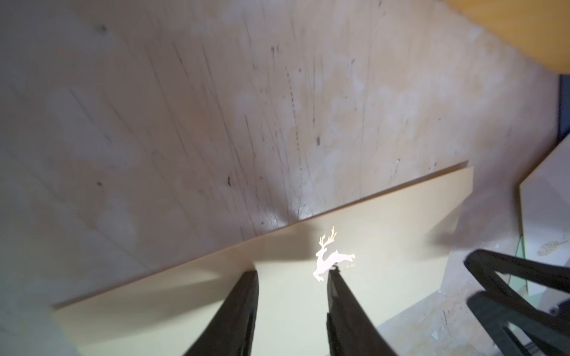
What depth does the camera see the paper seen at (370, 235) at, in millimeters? About 123 millimeters
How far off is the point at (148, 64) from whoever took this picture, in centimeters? About 6.0 centimeters
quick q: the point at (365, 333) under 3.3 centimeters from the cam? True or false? False
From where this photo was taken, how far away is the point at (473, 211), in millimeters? About 161 millimeters
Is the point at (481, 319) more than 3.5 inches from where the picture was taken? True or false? True
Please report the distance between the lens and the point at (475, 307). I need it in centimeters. About 12.1 centimeters
